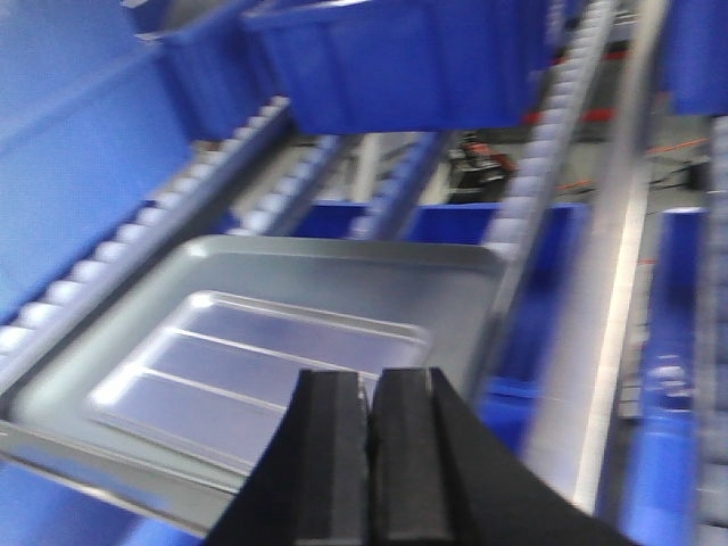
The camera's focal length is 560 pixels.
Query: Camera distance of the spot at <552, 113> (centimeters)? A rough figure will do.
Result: It's roughly 66 cm from the lens.
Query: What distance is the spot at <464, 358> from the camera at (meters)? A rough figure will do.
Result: Estimated at 0.38 m.
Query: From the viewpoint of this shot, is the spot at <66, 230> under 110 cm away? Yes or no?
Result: Yes.
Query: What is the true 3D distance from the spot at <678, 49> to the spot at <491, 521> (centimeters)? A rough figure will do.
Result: Looks like 58 cm.
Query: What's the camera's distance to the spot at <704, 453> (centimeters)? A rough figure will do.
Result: I'd say 35 cm.
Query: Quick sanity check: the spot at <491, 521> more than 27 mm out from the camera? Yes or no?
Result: Yes.
